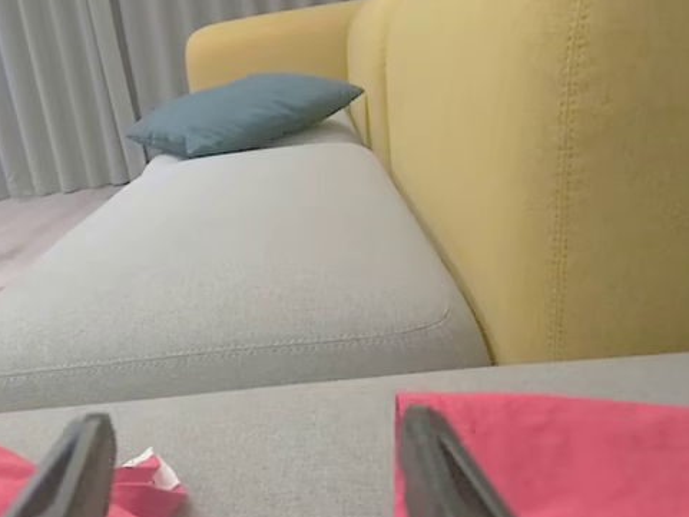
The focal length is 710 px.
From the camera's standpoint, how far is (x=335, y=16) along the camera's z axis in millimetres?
2827

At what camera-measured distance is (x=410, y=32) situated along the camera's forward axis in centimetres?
120.1

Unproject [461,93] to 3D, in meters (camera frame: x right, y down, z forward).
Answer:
(0.116, -0.165, 0.783)

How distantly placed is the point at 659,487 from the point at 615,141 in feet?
1.070

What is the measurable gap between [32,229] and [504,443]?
118.01 inches

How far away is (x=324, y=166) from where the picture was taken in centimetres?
132.6

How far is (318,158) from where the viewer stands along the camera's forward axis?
143.8cm

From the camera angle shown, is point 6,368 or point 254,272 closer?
point 6,368

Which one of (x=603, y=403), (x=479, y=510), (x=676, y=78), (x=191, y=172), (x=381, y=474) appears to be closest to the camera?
(x=479, y=510)

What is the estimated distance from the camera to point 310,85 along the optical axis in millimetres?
1872

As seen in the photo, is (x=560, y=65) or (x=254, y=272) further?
(x=254, y=272)

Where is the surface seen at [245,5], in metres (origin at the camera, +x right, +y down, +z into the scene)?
(-0.497, -1.225, 3.656)

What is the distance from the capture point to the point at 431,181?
98.4 cm

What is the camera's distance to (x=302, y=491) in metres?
0.313

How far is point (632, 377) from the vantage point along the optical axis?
0.429 meters

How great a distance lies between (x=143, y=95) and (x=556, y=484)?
3761 mm

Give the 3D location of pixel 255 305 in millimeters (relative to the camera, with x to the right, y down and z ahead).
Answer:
(-84, 44, 662)

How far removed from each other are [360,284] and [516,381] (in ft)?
0.922

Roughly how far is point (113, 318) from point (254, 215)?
1.130ft

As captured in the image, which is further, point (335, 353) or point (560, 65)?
point (335, 353)

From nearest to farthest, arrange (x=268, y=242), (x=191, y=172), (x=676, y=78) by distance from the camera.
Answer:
(x=676, y=78) → (x=268, y=242) → (x=191, y=172)

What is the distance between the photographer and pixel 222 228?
89.7cm

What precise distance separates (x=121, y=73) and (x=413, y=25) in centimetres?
284.8
